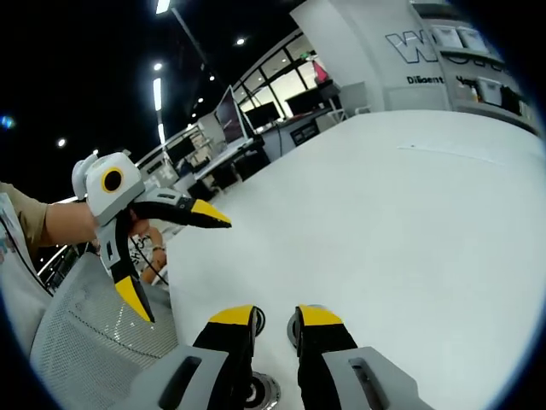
Is the surface at <388, 266> more distant from the camera than 27 centimeters?
no

does the surface at <412, 156> exceed 12 centimeters in distance from the camera
yes

The surface at <169, 273> further away than the surface at <318, 172>?
no

How much farther away does the surface at <235, 85> sit than the surface at <380, 186> (centimeters)?
326.2 centimeters

